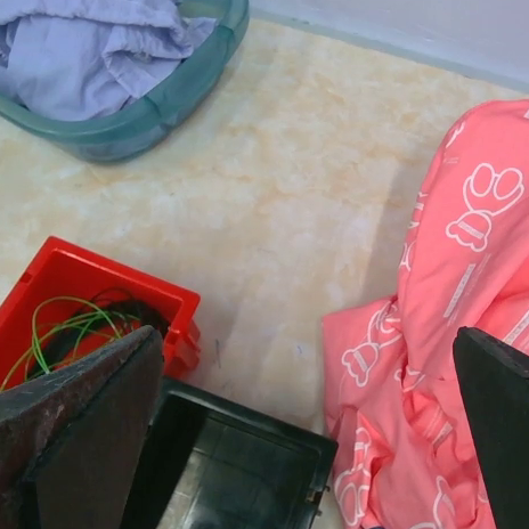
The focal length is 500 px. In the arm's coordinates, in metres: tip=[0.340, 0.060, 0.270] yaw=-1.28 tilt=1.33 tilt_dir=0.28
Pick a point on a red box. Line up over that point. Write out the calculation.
Red box: pixel (70, 271)
Spot straight below the gripper: (295, 429)
Error right in the image ≈ -0.168 m
Error up in the image ≈ 0.110 m
Image right, in the arm's axes = (cos(yaw), sin(yaw)) = (cos(-1.28), sin(-1.28)) = (0.287, -0.958)
Image up, in the arm's axes = (-sin(yaw), cos(yaw)) = (0.958, 0.287)
Move = error right × image right + error up × image up = -0.168 × (0.287, -0.958) + 0.110 × (0.958, 0.287) = (0.057, 0.193) m
New position = tip + move = (0.340, 0.060) + (0.057, 0.193) = (0.397, 0.253) m
Length of the move = √(0.057² + 0.193²) = 0.201 m
Lined up before moving (within 0.02 m)? 0.201 ≥ 0.02, so no
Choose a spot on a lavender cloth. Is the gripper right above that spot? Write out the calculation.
Lavender cloth: pixel (73, 49)
Spot straight below the gripper: (295, 429)
Error right in the image ≈ -0.206 m
Error up in the image ≈ 0.316 m
Image right, in the arm's axes = (cos(yaw), sin(yaw)) = (cos(-1.28), sin(-1.28)) = (0.287, -0.958)
Image up, in the arm's axes = (-sin(yaw), cos(yaw)) = (0.958, 0.287)
Move = error right × image right + error up × image up = -0.206 × (0.287, -0.958) + 0.316 × (0.958, 0.287) = (0.244, 0.288) m
New position = tip + move = (0.340, 0.060) + (0.244, 0.288) = (0.584, 0.348) m
Length of the move = √(0.244² + 0.288²) = 0.377 m
Lined up (within 0.02 m)? 0.377 ≥ 0.02, so no
